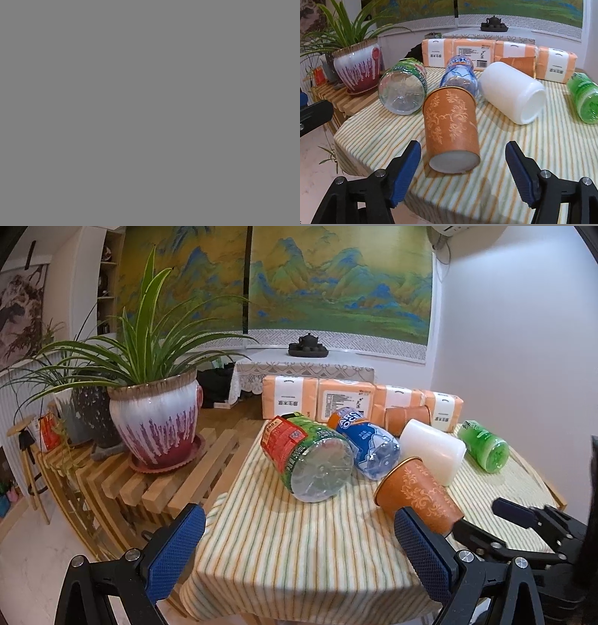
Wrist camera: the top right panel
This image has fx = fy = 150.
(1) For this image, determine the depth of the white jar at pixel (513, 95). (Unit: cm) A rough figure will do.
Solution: 20 centimeters
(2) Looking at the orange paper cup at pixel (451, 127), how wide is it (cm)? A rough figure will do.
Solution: 6 centimeters
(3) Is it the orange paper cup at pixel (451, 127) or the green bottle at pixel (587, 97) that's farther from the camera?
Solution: the green bottle
